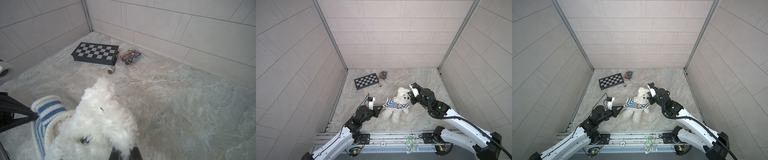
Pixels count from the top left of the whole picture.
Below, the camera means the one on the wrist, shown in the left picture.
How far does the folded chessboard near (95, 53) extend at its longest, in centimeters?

Best guess, 24.9 cm.

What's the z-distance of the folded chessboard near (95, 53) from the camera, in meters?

0.503 m.

